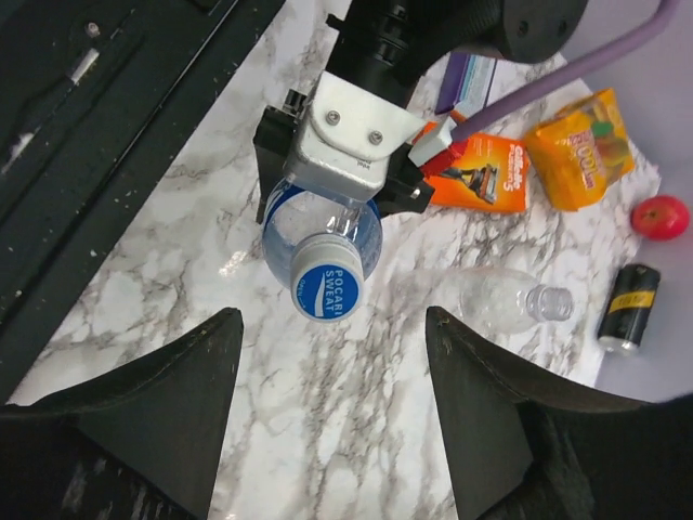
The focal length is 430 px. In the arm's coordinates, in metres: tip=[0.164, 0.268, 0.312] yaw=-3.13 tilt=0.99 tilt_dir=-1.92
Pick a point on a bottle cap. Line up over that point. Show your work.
Bottle cap: pixel (326, 262)
Spot straight below the gripper: (307, 313)
Offset right in the picture ≈ 0.003 m
Offset up in the picture ≈ 0.020 m
Picture right, in the arm's axes = (cos(yaw), sin(yaw)) = (cos(-3.13), sin(-3.13)) = (-1.000, -0.012)
Picture up, in the arm's axes = (-sin(yaw), cos(yaw)) = (0.012, -1.000)
Move = offset right × picture right + offset up × picture up = 0.003 × (-1.000, -0.012) + 0.020 × (0.012, -1.000) = (-0.003, -0.020) m
Target = tip + move = (0.164, 0.268) + (-0.003, -0.020) = (0.161, 0.248) m
Length of the move = √((-0.003)² + (-0.020)²) = 0.02022 m
Lined up before the move (within 0.02 m)? 0.02022 ≥ 0.02, so no
